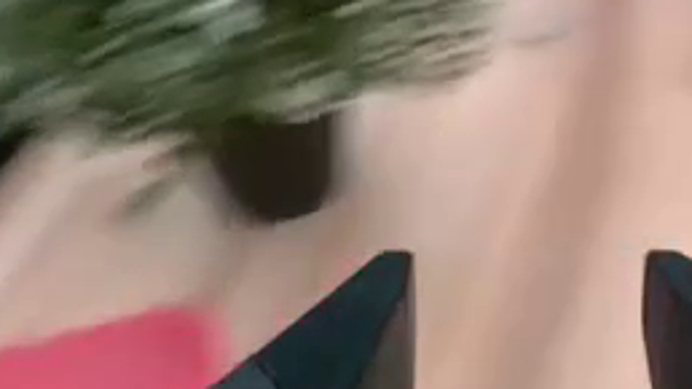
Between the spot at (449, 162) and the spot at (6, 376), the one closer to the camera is the spot at (6, 376).
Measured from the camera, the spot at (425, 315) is 37.0 centimeters away.
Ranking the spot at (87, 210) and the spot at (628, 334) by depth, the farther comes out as the spot at (87, 210).
